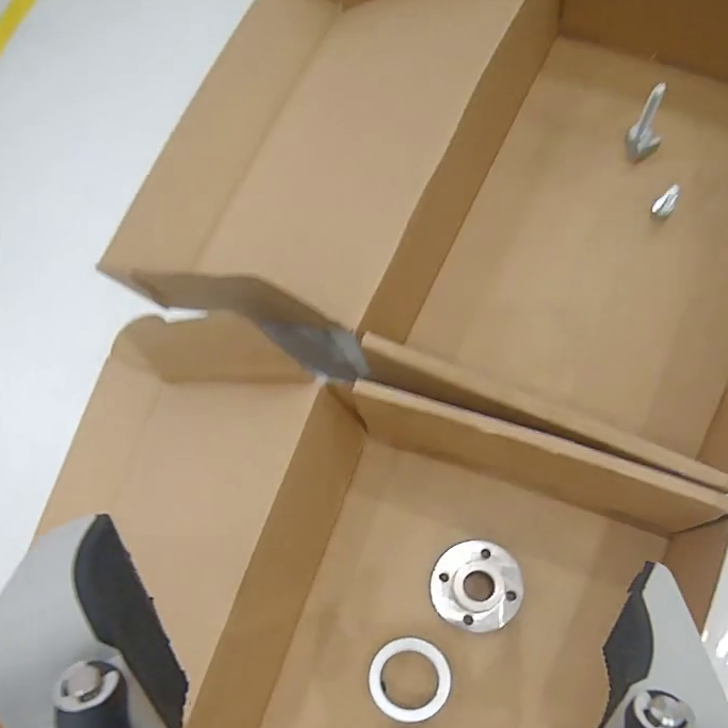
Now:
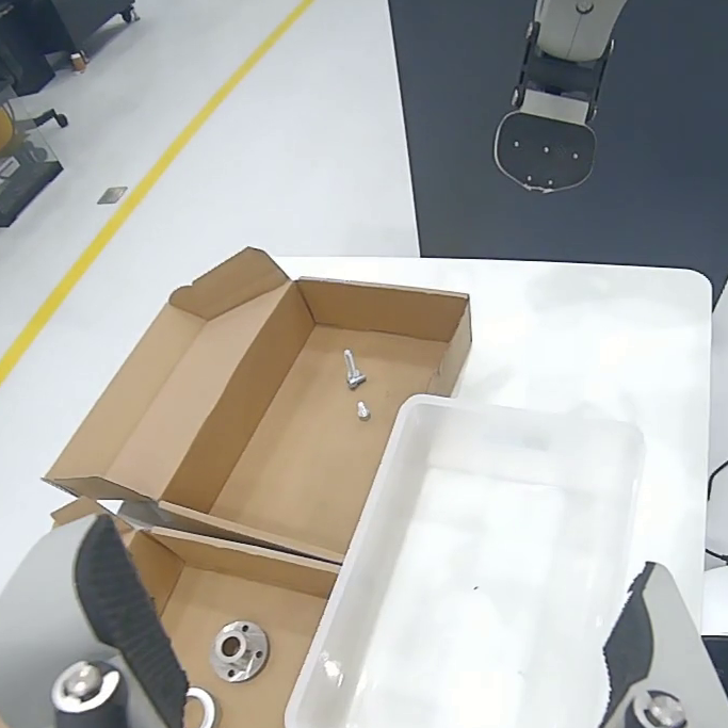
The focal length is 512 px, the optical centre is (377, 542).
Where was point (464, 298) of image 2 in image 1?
out of view
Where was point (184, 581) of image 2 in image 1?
[370, 465]
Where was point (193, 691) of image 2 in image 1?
[410, 643]
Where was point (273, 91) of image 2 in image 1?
out of view
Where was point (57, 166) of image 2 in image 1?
out of view
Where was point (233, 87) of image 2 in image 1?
out of view
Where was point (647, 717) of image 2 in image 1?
on the gripper
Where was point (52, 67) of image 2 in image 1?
out of view
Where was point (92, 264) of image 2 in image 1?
out of view
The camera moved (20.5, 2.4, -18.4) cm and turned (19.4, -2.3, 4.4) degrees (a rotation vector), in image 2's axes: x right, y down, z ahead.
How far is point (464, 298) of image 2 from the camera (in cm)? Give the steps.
Match in image 1: out of view, so can't triangulate
Estimated depth ≈ 52.3 cm
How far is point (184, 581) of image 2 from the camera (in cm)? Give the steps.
Match in image 1: (370, 465)
Lens distortion: small
Without the rotation = (370, 465) rotated by (-19.4, 2.3, -4.4) degrees = (392, 640)
Shift in x = 392 − 184 = 208 px
Pixels from centre = 392 − 377 = 15 px
Depth = (focal length × move right − pixels from centre × move ahead) ÷ shift = (512 × 20.5 − 15 × (-18.4)) ÷ 208 = (10496 − (-276)) ÷ 208 = 10772 ÷ 208 = 51.8 cm
